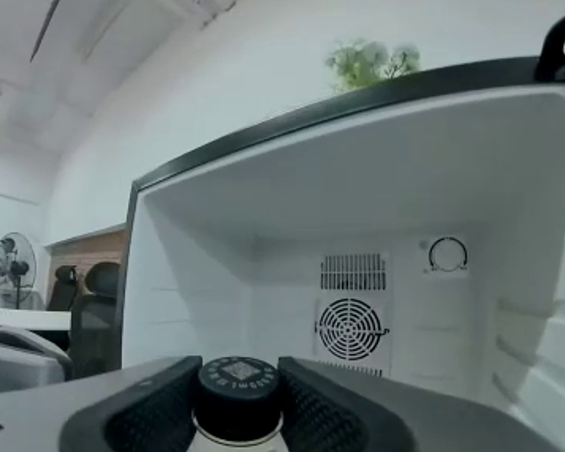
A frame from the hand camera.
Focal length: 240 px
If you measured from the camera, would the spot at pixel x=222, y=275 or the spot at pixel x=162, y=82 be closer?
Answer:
the spot at pixel x=222, y=275
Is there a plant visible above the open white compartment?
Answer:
Yes, some green leaves and pale flowers can be seen above it.
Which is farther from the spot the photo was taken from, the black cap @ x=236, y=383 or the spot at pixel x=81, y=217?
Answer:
the spot at pixel x=81, y=217
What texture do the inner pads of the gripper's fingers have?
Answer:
The dark pads have a textured, patterned surface.
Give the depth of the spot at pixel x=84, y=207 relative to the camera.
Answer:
66.4 inches
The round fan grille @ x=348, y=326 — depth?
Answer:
11.8 inches
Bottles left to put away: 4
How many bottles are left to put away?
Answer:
4 bottles
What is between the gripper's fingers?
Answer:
A bottle with a black cap
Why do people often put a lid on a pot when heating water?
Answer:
A lid keeps heat in, so the water boils sooner.
